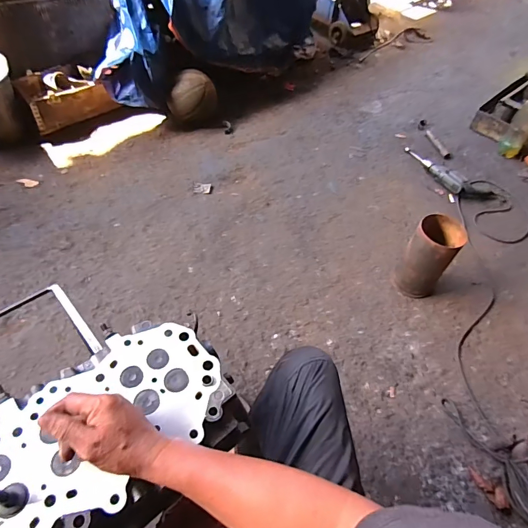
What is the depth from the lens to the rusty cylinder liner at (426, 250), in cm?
124.8
